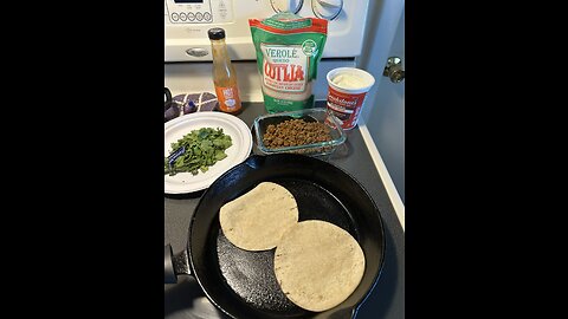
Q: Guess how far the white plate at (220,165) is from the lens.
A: About 25.7 inches from the camera.
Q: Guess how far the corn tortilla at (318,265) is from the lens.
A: About 22.2 inches from the camera.
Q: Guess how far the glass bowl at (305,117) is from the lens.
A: About 28.7 inches from the camera.
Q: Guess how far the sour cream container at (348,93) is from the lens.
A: About 25.8 inches from the camera.
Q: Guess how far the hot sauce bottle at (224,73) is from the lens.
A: About 28.2 inches from the camera.
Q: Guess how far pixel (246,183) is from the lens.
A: About 25.5 inches from the camera.
